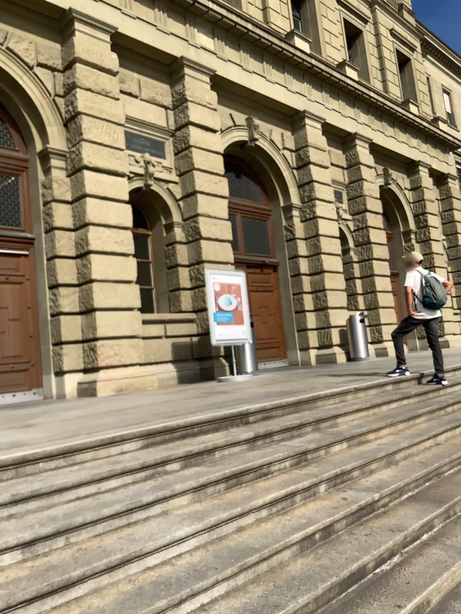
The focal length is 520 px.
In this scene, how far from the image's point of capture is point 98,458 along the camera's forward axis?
3.42m

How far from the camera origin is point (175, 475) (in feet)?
10.8

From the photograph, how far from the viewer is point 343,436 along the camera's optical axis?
14.9 ft

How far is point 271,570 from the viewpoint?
9.06ft

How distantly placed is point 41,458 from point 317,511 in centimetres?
182

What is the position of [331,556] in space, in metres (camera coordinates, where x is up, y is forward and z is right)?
(-1.46, 2.94, 0.58)

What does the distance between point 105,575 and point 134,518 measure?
44 centimetres

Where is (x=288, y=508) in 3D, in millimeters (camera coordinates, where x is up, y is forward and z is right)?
(-1349, 3346, 380)

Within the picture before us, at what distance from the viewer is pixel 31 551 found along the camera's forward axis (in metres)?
2.47

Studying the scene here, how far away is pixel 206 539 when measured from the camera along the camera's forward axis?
9.34ft

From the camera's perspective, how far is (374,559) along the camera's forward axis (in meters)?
2.96

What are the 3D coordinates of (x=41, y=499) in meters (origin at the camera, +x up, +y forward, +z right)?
(-1.10, 2.85, -1.04)

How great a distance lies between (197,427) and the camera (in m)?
4.22

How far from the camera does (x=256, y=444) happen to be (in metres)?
4.13
